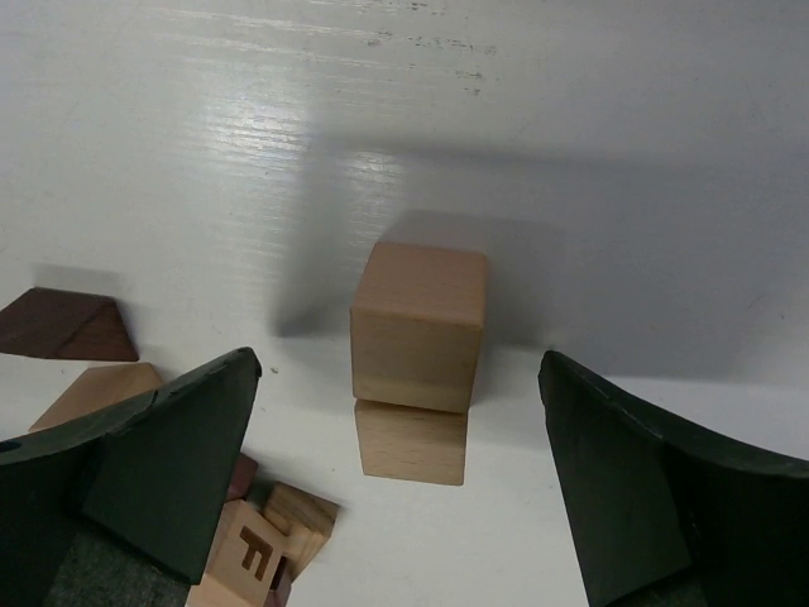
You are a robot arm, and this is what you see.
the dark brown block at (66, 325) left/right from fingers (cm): 10 to the left
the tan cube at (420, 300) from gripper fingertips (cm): 4
